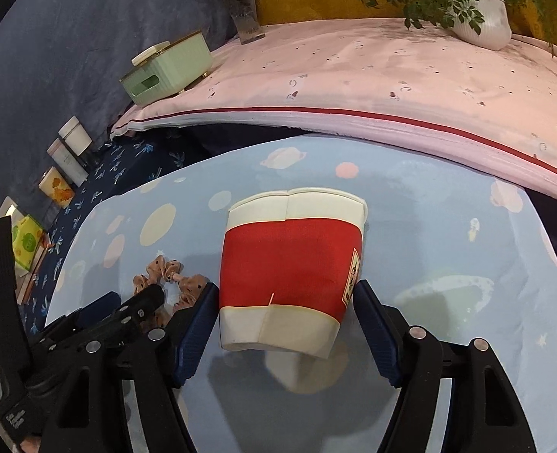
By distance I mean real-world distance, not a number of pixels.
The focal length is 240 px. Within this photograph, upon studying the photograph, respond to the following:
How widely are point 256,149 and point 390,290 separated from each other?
0.20m

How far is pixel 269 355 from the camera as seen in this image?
0.410ft

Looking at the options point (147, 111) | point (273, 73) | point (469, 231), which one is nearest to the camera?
point (469, 231)

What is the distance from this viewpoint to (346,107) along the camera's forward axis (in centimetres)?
19.1

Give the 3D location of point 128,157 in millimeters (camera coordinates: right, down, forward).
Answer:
(-393, -179, 510)

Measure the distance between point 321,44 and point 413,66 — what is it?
9.00 inches

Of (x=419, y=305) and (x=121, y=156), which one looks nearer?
(x=419, y=305)

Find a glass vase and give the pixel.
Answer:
(247,19)

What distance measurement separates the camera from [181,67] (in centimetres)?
36.7

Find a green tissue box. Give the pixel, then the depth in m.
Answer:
(167, 69), 0.344 m

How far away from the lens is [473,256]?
0.366 ft

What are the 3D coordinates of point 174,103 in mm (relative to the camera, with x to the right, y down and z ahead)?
(-188, -219, 353)

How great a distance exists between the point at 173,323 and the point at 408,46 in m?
0.46

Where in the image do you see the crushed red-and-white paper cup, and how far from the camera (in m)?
(291, 264), 0.104 m

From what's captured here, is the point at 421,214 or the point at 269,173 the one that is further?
the point at 269,173

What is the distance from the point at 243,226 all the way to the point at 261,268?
26mm

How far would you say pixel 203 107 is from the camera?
0.30 meters

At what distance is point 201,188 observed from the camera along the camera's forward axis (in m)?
0.24

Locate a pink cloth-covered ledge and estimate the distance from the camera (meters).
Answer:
[362, 76], 0.193 meters

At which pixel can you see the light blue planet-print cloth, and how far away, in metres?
[438, 237], 0.128 metres

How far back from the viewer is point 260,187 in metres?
0.21

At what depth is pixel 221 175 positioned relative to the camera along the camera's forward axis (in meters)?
0.24

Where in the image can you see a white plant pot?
[481,19]
